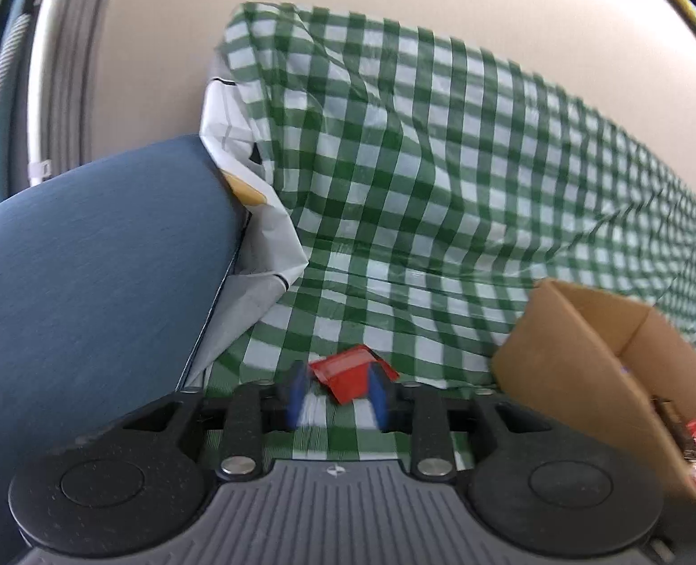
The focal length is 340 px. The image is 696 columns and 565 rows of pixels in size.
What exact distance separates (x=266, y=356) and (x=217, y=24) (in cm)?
66.9

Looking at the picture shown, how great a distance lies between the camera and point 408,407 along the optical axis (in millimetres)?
97

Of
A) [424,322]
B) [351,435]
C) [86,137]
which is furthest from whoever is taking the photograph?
[86,137]

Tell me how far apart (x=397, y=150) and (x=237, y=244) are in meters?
0.25

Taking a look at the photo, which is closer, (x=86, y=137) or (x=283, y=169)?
(x=283, y=169)

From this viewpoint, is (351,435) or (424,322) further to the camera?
(424,322)

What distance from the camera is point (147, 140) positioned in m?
0.61

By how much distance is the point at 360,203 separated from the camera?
47.9 centimetres

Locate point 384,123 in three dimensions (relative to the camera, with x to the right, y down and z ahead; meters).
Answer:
(0.051, -0.220, 0.423)

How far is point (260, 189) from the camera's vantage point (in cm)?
33.6

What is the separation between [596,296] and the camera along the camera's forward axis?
0.33 m

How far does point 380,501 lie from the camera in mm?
51

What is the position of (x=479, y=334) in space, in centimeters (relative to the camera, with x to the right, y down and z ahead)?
(18.0, 7.0, 42.9)

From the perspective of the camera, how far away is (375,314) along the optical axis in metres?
0.40

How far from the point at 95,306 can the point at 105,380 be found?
35 mm

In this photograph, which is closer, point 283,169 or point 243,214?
point 243,214

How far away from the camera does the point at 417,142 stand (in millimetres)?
448

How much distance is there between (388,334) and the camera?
14.92 inches

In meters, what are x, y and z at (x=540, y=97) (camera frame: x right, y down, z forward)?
(0.368, -0.352, 0.485)

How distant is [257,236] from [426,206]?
252mm

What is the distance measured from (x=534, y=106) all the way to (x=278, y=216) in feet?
1.68

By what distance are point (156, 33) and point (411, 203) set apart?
0.67 metres

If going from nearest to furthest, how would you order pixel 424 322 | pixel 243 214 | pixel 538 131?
pixel 243 214
pixel 424 322
pixel 538 131
